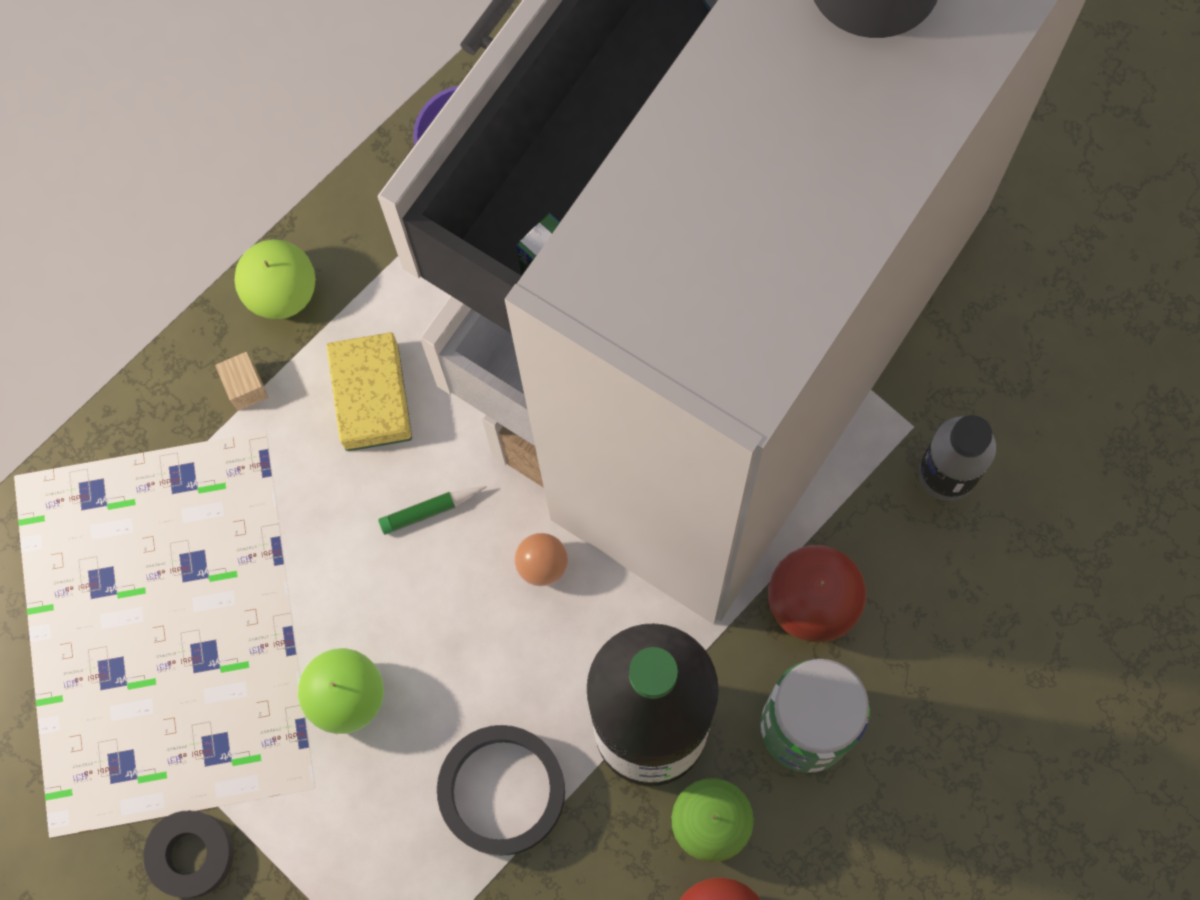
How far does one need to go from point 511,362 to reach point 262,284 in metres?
0.245

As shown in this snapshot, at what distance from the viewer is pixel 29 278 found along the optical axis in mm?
2481

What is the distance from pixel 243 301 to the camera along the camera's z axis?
1.492 meters

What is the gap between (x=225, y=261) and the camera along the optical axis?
248.2 centimetres

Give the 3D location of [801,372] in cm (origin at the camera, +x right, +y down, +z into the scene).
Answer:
(10.7, -4.1, 95.9)

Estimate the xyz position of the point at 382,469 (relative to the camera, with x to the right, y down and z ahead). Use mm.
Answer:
(-179, 16, 1487)

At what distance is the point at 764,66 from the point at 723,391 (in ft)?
0.627

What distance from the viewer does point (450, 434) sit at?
1494 mm

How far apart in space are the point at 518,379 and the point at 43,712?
47.0 centimetres

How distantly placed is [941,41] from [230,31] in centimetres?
176.2

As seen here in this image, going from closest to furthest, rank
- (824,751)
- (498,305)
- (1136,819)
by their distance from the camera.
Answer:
(498,305), (824,751), (1136,819)

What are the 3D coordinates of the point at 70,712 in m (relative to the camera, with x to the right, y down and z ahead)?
(-0.421, 0.209, 1.439)

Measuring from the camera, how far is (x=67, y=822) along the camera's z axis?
4.645 feet

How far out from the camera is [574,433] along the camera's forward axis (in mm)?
1152

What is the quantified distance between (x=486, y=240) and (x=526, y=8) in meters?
0.151

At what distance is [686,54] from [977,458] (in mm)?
496

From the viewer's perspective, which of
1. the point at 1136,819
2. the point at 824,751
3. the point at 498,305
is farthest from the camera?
the point at 1136,819

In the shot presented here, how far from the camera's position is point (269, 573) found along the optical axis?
146.5cm

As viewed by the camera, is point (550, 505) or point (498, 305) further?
point (550, 505)

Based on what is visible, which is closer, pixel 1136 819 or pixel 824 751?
pixel 824 751

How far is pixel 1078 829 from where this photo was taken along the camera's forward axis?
139.9cm

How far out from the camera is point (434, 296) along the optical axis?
152.6 cm

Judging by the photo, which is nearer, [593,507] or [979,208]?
[593,507]
